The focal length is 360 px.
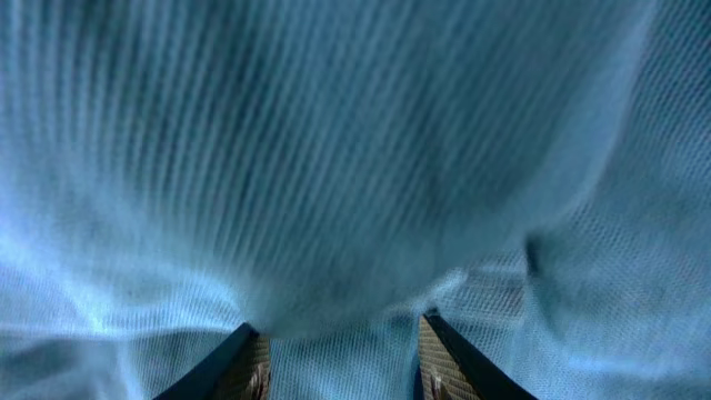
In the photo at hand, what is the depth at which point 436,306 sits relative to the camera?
0.10 m

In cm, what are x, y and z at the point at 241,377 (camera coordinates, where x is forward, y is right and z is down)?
(6.9, -2.1, 3.5)

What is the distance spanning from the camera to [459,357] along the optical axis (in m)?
0.07

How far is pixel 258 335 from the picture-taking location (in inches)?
3.24

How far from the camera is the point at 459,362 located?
6.6 cm

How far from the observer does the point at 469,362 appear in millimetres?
66

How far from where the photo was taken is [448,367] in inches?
2.79

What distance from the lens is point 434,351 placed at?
81mm

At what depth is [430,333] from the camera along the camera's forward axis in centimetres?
8.4

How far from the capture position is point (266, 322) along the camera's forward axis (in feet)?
0.32

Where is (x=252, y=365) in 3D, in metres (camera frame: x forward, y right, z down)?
(0.077, -0.021, 0.035)
